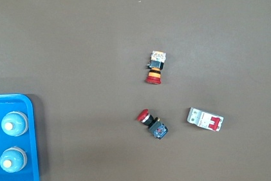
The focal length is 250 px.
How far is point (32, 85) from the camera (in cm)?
64.4
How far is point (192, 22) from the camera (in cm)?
61.8
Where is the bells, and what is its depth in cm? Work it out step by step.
Location: (14, 122)
Edges: (15, 111), (15, 136)
Size in the image = 136 - 111 = 25 px
Physical size ≈ 6.3 cm
Distance from the camera = focal length · physical size / size in the image = 250 · 6.3 / 25 = 63.0 cm
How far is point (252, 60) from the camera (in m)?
0.624
